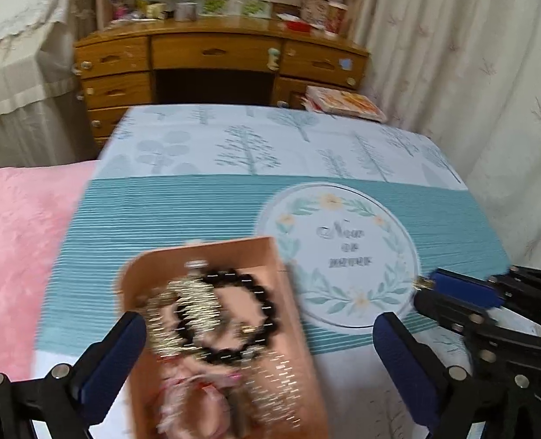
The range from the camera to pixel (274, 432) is 15.9 centimetres.
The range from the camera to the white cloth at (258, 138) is 41.0 centimetres.
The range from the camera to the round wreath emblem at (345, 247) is 29.4 centimetres.
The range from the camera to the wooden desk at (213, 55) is 86.5 centimetres.
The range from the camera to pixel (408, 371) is 7.3 centimetres.
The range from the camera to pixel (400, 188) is 39.1 centimetres.
